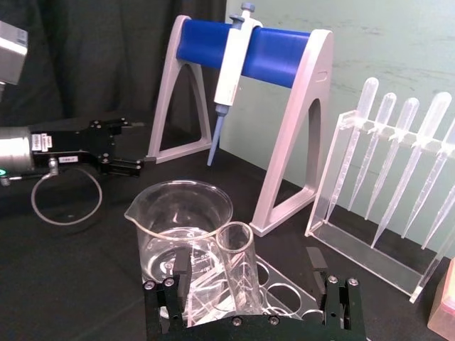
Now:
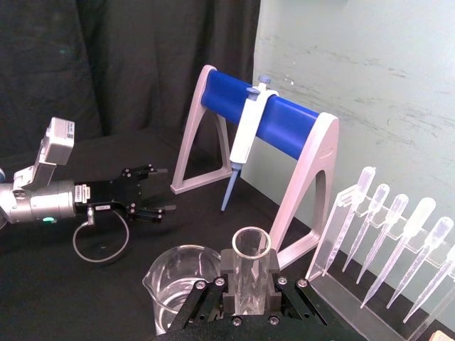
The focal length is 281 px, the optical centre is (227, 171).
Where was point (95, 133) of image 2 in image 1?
[56, 115]
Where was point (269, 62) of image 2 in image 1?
hidden
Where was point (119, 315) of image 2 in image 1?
[94, 281]
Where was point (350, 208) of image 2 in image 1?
[353, 131]
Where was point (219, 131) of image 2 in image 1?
[196, 94]
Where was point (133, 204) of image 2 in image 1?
[106, 154]
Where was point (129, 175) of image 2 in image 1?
[98, 126]
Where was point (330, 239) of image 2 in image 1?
[332, 176]
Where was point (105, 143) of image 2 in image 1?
[68, 124]
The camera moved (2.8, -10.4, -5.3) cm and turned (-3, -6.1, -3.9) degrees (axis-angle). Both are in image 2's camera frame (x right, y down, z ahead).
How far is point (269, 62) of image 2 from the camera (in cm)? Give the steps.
Same point in image 1: hidden, so can't triangulate
Depth by eye: about 90.9 cm
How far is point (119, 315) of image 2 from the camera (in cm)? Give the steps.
Same point in image 1: (94, 281)
Lens distortion: small
With the camera's turn undone = (94, 281) rotated by (3, 6.1, 3.9) degrees = (125, 252)
Disparity in y = 252 - 315 = -63 px
Pixels from centre = 252 - 171 = 81 px
Depth = (focal length * move down - pixels from centre * move ahead) / disparity = (281 * (-10.4) - 81 * (-5.3)) / (-63) = (-2922.4 - (-429.3)) / (-63) = -2493.1 / (-63) = 39.6 cm
